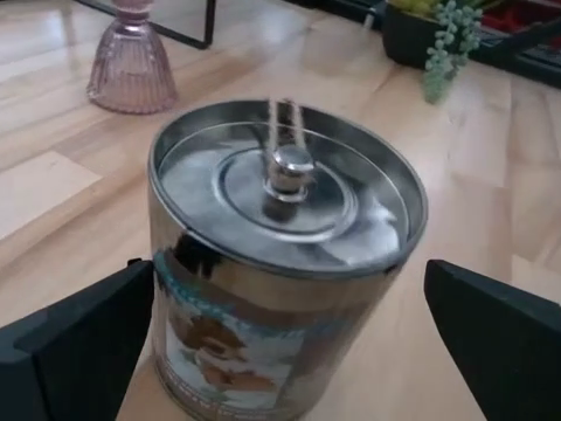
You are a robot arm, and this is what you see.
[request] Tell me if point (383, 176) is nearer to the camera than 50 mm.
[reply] no
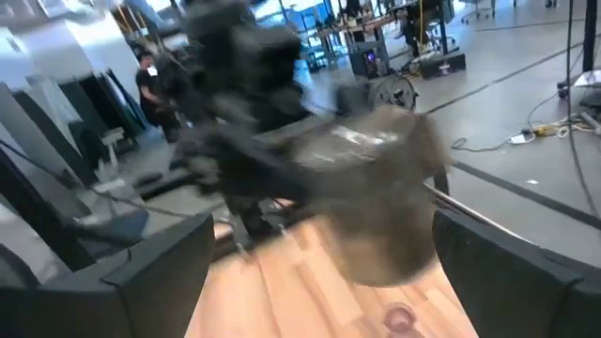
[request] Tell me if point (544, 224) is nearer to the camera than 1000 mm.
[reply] no
